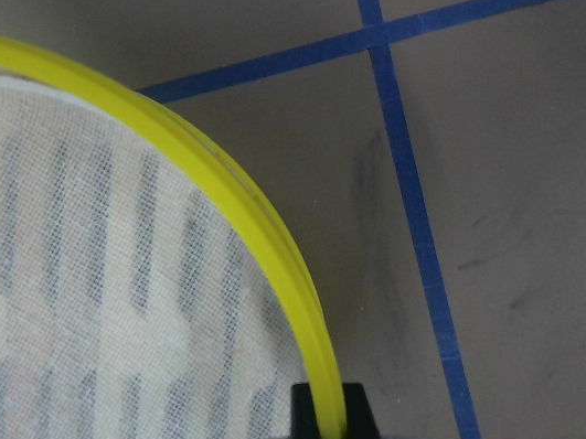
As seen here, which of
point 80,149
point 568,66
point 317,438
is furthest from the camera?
point 568,66

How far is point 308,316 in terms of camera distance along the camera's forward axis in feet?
0.428

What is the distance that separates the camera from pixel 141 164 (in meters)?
0.171

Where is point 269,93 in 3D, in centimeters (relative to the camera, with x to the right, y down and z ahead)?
(-1.1, -6.2, 25.1)

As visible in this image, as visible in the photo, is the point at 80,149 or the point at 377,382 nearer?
the point at 80,149

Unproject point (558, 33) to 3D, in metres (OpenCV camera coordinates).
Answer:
(0.127, -0.089, 0.244)

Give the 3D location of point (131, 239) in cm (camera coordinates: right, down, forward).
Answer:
(-5.6, 0.7, 17.8)

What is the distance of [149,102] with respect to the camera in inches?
5.13

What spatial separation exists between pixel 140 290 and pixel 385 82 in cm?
15.1

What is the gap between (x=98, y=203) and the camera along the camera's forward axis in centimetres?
17.6

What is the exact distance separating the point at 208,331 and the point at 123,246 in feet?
0.138

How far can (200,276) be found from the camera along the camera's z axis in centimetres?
17.6

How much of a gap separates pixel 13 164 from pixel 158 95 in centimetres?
9.5

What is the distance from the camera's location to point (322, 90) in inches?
9.82

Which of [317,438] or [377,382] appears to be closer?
[317,438]

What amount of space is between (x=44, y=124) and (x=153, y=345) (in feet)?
0.276

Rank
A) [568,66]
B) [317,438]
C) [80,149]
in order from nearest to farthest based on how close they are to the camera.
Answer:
[317,438]
[80,149]
[568,66]

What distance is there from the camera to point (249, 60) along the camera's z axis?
0.823ft

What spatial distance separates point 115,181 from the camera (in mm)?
174

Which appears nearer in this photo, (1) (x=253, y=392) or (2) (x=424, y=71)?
(1) (x=253, y=392)

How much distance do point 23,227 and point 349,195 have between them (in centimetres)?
14.2

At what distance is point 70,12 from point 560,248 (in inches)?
10.53

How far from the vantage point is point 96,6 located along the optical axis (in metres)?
0.253
